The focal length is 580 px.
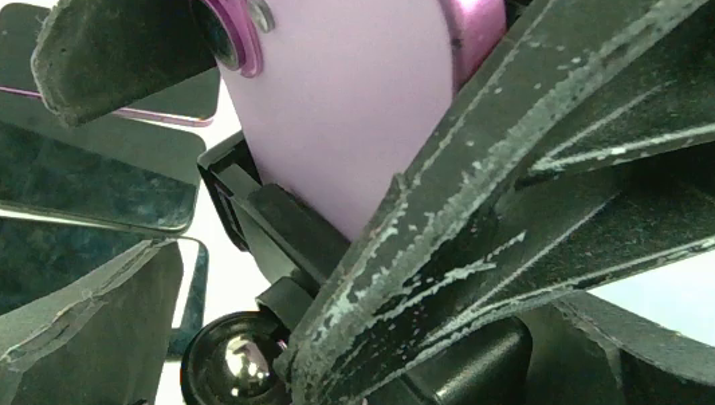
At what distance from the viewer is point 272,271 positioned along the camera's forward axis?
5.22 inches

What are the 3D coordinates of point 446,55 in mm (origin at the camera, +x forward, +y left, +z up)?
(66, -10, 17)

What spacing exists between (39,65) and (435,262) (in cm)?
8.5

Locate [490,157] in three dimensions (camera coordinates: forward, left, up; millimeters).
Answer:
(62, -14, 5)

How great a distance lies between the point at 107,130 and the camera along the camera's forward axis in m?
0.353

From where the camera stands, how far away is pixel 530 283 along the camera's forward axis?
8.3 cm

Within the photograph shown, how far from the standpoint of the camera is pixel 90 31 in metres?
0.108

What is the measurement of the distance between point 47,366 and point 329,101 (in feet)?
0.185

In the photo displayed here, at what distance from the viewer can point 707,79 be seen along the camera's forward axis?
82mm

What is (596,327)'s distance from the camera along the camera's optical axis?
91 millimetres

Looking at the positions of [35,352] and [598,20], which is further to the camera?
[35,352]

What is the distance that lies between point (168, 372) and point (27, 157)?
5.88 inches

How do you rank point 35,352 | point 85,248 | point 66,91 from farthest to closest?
point 85,248, point 66,91, point 35,352

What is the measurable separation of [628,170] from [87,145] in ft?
1.068

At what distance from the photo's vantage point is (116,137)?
35.2 cm

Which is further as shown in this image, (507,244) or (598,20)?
(507,244)

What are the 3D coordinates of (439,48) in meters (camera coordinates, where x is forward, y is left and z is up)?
(0.066, -0.009, 0.017)

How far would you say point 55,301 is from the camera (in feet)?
0.324

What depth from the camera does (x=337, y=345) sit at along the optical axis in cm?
6.7

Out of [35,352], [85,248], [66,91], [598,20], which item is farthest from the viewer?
[85,248]

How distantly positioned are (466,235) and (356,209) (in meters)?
0.041

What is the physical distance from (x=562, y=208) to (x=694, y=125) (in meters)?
0.020
